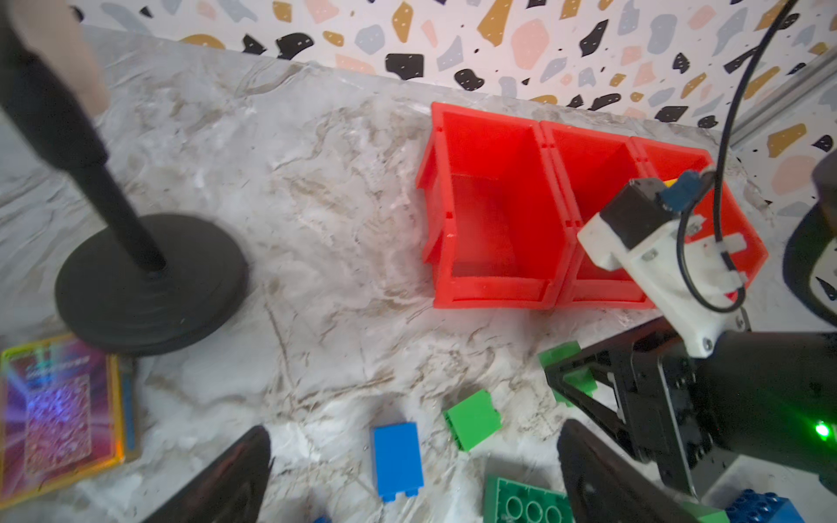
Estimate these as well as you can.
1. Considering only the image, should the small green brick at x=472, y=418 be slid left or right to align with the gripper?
left
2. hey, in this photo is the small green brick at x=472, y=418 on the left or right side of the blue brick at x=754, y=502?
left
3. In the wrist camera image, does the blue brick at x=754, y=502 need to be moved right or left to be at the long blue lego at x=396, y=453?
left
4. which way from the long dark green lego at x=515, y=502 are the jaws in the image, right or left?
left
